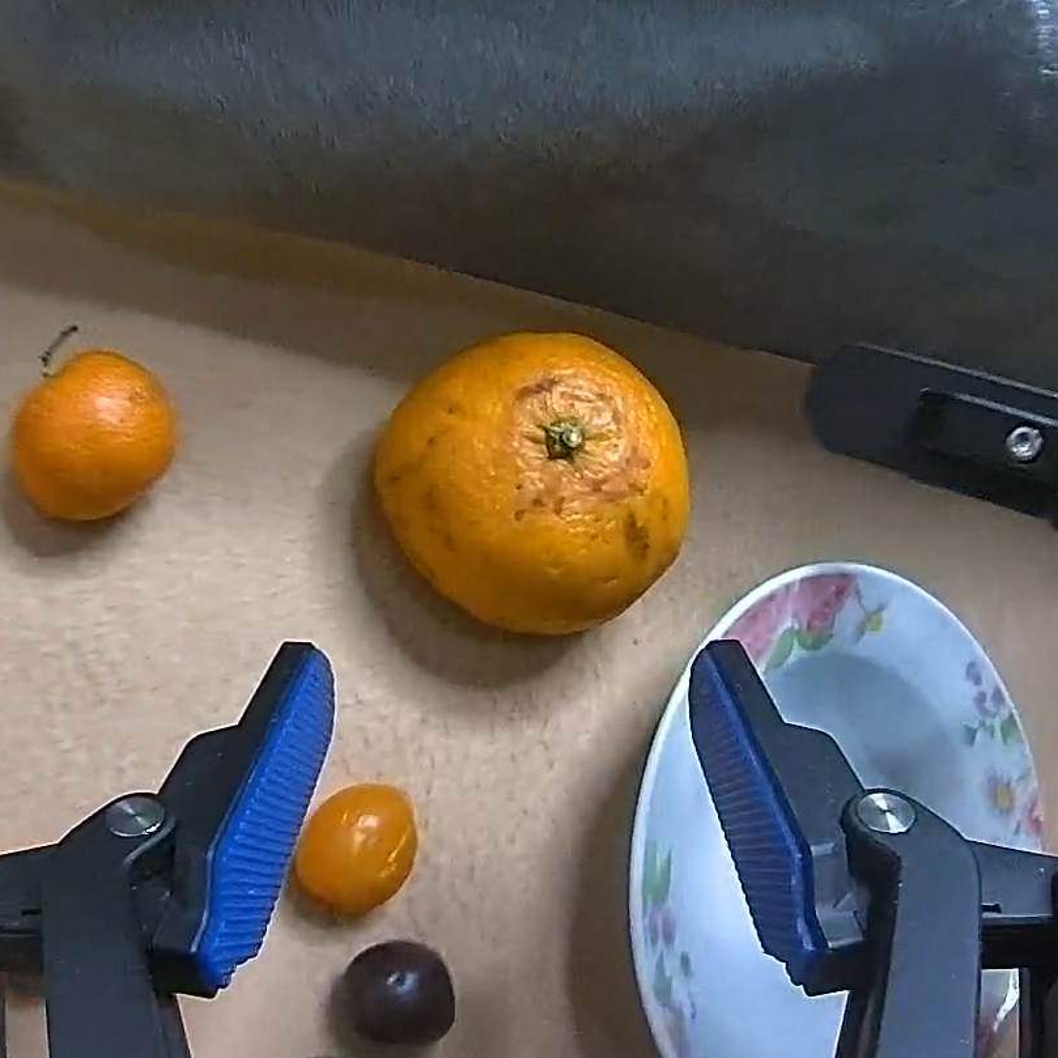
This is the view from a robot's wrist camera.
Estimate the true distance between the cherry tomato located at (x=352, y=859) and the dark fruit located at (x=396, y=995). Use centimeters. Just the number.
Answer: 3
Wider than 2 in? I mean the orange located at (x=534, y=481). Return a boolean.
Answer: True
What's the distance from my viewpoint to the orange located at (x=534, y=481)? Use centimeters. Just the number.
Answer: 17
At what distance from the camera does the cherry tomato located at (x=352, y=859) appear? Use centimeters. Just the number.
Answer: 14
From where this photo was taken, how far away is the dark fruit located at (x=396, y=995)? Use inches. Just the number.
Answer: 5
